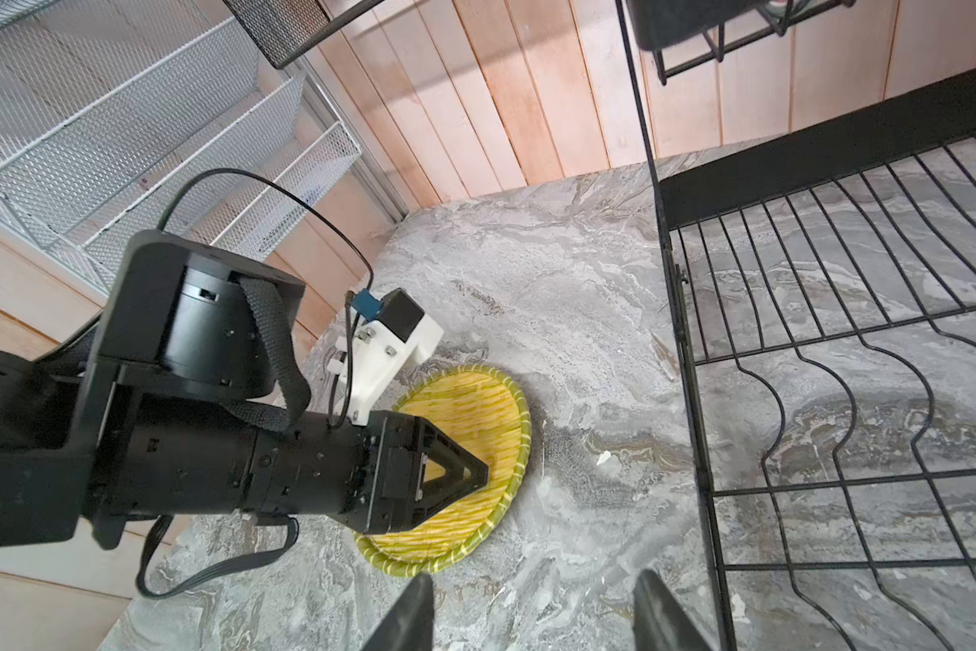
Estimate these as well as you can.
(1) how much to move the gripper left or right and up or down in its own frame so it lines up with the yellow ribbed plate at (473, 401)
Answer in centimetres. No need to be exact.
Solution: left: 5 cm / down: 12 cm
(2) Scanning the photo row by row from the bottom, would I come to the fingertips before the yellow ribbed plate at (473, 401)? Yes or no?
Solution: yes
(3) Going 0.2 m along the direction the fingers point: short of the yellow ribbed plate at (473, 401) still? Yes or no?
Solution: yes
